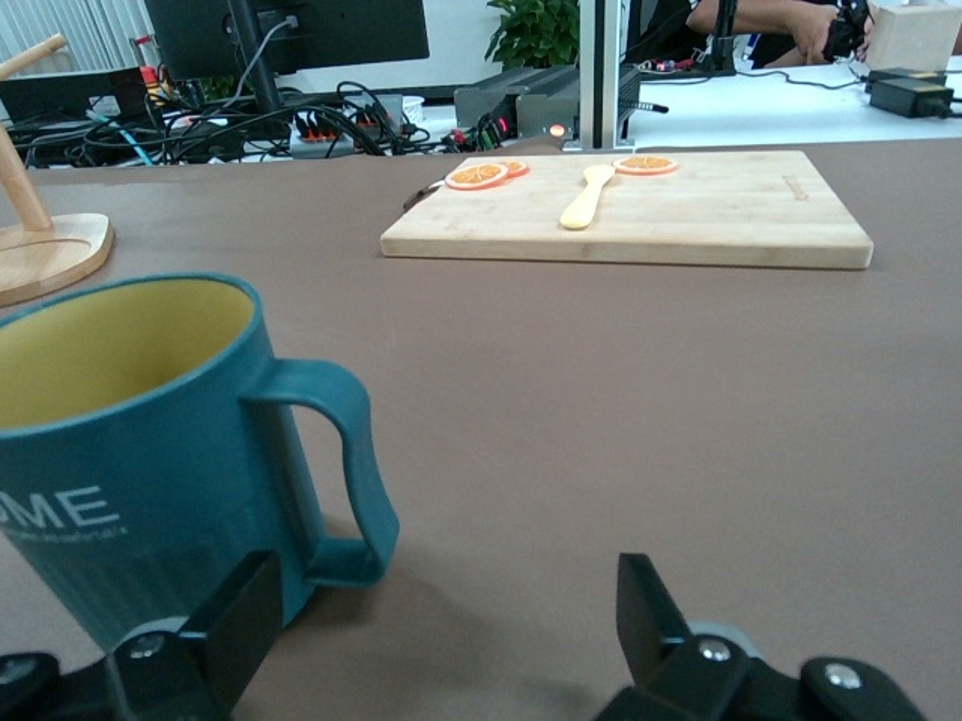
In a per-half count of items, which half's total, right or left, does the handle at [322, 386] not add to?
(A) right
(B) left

(A)

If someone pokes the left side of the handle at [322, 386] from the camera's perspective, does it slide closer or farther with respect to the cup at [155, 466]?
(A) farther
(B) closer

(A)

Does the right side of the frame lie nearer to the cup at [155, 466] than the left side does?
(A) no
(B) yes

(A)

